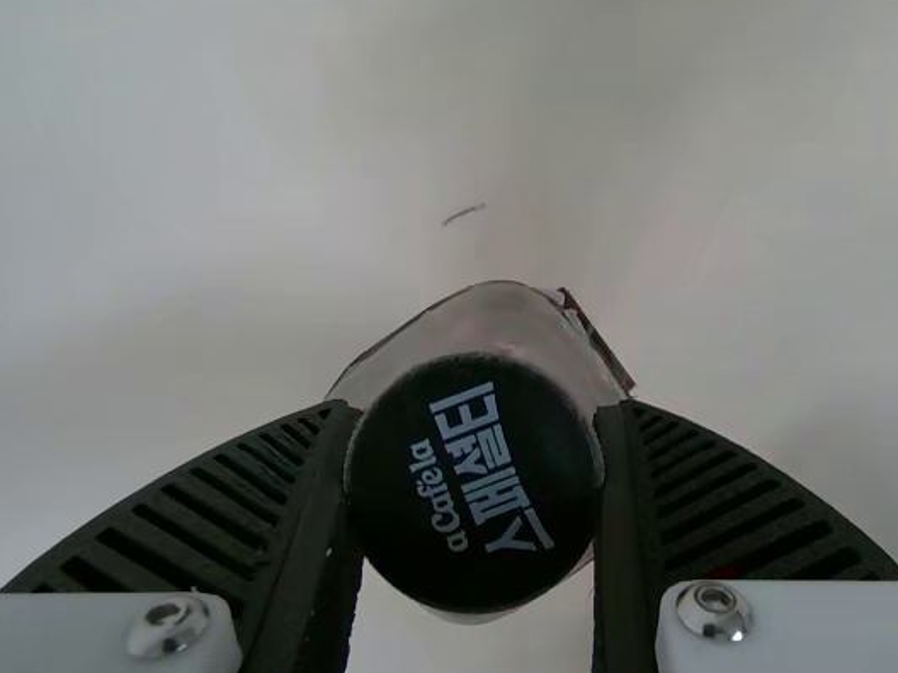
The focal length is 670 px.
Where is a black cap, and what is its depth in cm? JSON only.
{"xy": [473, 480], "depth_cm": 10.1}
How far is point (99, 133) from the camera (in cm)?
31.3
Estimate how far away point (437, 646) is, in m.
0.294
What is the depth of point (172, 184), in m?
0.312
